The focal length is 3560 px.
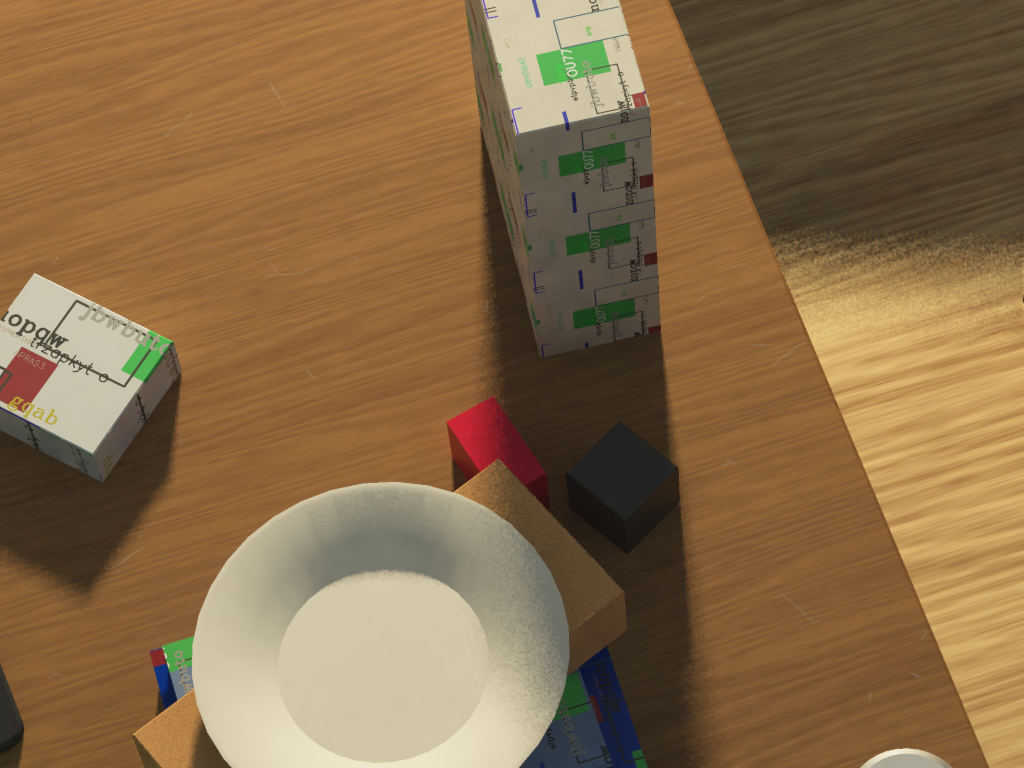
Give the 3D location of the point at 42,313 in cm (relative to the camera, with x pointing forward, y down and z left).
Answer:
(178.5, -3.5, 23.6)

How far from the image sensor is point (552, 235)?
66.51 inches

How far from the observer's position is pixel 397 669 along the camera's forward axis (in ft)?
5.29

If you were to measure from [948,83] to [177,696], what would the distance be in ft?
4.09

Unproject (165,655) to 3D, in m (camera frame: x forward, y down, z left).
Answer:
(1.674, 0.128, 0.163)

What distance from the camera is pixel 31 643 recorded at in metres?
1.73

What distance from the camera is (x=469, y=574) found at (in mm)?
1627

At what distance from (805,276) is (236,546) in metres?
1.00

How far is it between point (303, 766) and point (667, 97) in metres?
0.46

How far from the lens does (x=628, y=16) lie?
74.24 inches

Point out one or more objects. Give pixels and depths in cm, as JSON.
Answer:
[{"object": "block", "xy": [623, 487], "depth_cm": 170.8}, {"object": "box", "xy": [570, 165], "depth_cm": 163.9}]

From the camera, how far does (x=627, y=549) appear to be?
5.670 ft

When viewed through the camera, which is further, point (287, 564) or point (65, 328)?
point (65, 328)

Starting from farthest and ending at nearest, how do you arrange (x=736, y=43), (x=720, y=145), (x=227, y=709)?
(x=736, y=43)
(x=720, y=145)
(x=227, y=709)

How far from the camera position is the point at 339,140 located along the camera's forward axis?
1859 mm

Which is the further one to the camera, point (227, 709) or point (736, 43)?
point (736, 43)

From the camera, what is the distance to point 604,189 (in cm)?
166.4

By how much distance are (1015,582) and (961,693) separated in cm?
9.6
